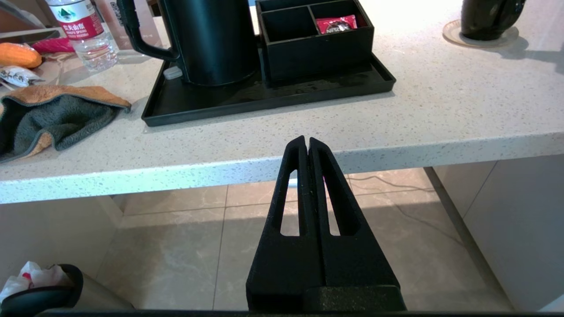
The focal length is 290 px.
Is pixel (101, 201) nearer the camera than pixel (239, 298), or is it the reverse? Pixel (239, 298)
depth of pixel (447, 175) 120.9 centimeters
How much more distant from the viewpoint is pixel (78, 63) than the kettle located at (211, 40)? 16.6 centimeters
